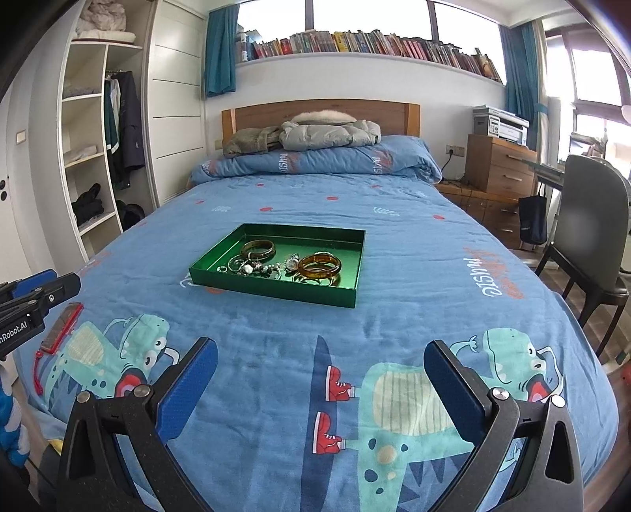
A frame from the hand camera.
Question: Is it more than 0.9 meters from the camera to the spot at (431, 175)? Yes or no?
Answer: yes

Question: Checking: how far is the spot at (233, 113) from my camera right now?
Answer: 1.6 meters

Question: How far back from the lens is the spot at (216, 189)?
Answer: 1.1 meters

